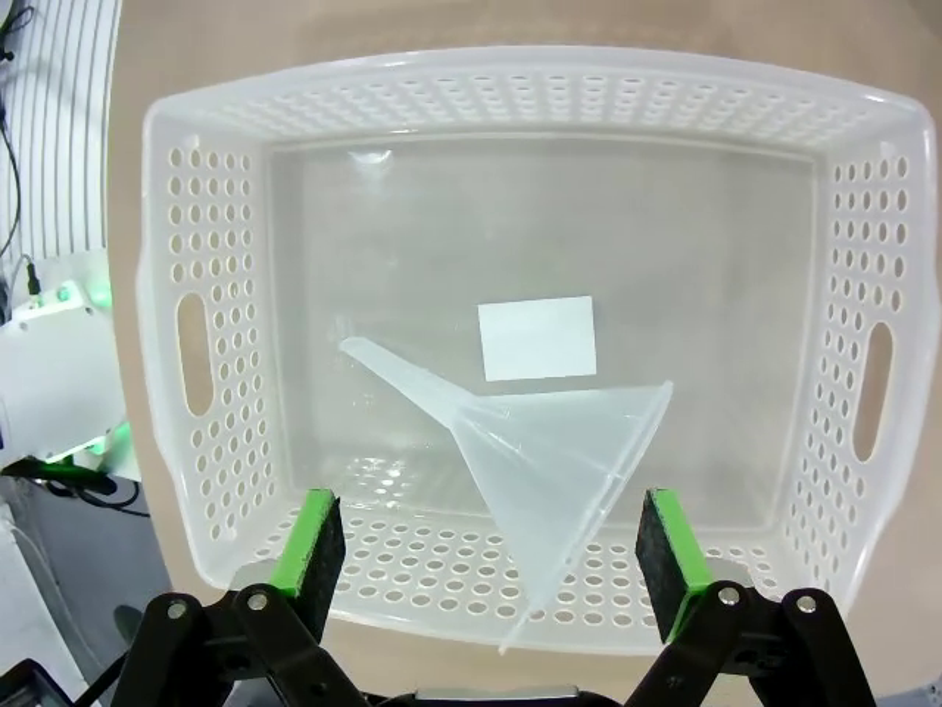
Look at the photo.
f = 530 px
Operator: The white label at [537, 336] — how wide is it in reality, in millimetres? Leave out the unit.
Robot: 35
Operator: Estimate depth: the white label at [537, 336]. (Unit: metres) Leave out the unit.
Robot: 0.236
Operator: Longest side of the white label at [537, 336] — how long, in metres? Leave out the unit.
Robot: 0.051
